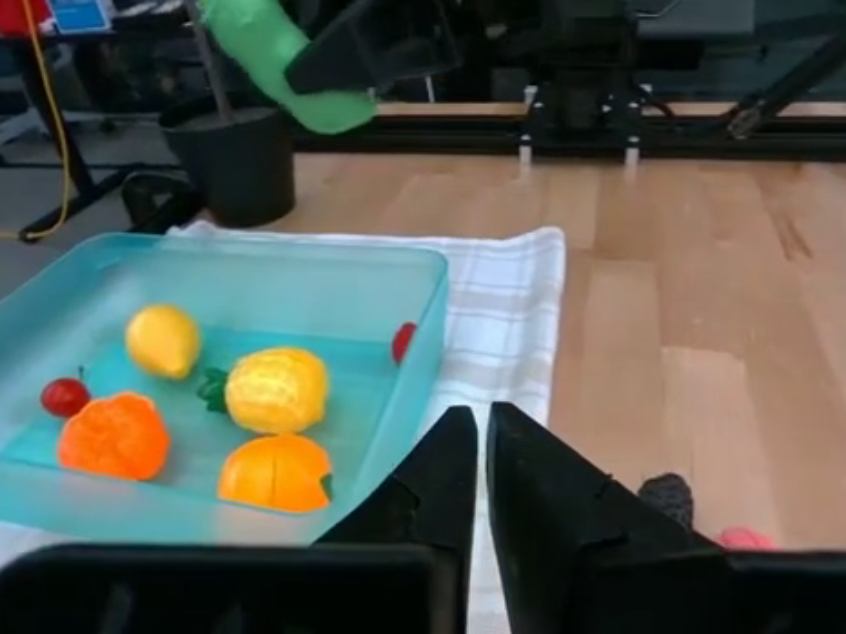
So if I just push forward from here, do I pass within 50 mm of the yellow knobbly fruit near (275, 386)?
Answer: No
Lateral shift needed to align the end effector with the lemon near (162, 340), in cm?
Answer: Probably 17.1 cm to the left.
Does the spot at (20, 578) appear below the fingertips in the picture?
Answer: Yes.
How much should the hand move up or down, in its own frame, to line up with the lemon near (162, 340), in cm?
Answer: For the arm to point straight at the lemon near (162, 340), its up/down shift in the gripper's own frame is 6.9 cm down.
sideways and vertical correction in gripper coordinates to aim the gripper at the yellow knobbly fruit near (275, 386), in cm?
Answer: Move the gripper 8.8 cm to the left and 7.0 cm down.
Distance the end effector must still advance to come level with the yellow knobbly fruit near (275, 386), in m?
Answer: The yellow knobbly fruit near (275, 386): 0.171 m.
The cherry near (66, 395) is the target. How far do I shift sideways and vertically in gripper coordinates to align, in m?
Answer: The alignment correction needed for the cherry near (66, 395) in the gripper's own frame is 0.223 m to the left and 0.095 m down.
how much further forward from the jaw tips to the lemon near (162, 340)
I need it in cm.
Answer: About 23.2 cm along the axis.
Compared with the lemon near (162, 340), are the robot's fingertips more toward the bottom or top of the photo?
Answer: The robot's fingertips are nearer the bottom of the photo than the lemon near (162, 340).
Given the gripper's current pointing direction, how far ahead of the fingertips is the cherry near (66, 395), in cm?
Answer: 21.1 cm from the fingertips.
